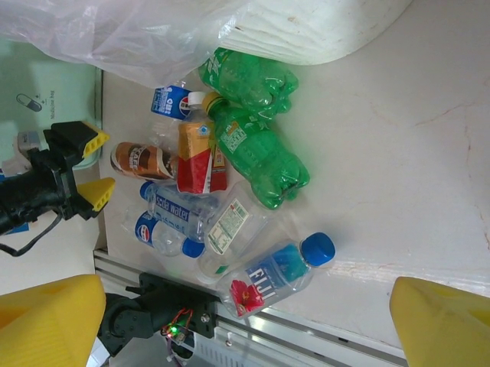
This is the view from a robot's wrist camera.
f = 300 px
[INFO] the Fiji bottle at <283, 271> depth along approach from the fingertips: 16.7cm
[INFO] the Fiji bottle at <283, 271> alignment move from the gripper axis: right by 3.8cm, down by 14.8cm
